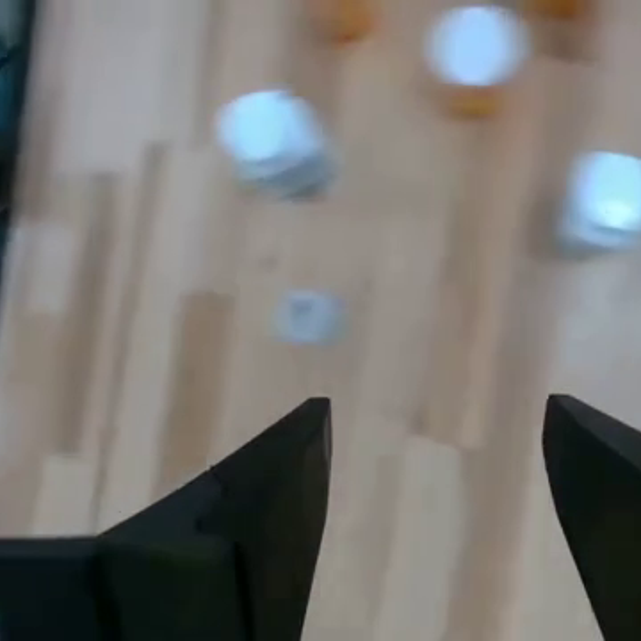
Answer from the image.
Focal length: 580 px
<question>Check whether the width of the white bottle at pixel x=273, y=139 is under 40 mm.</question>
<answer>no</answer>
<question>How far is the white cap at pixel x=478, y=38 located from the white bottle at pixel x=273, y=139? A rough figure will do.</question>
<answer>Roughly 125 mm in a straight line.</answer>
